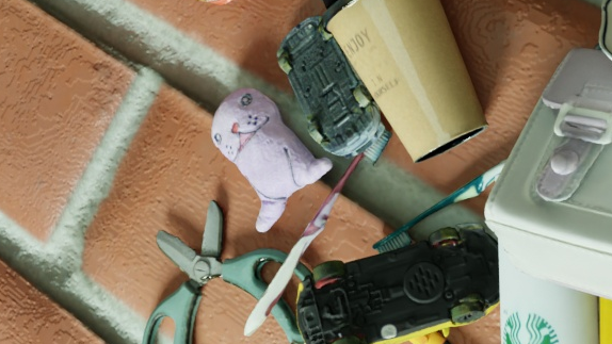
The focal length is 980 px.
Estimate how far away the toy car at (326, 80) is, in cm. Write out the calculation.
Edge pixels: (292, 29), (374, 161)
Physical span ≈ 12.1 cm
Span in the image = sqrt((374 - 292)^2 + (161 - 29)^2) = 155 px
Depth = focal length * physical span / span in the image = 980 * 12.1 / 155 = 76.5 cm
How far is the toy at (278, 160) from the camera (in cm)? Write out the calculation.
Edge pixels: (228, 95), (315, 183)
Physical span ≈ 9.7 cm
Span in the image = sqrt((315 - 228)^2 + (183 - 95)^2) = 124 px
Depth = focal length * physical span / span in the image = 980 * 9.7 / 124 = 76.7 cm
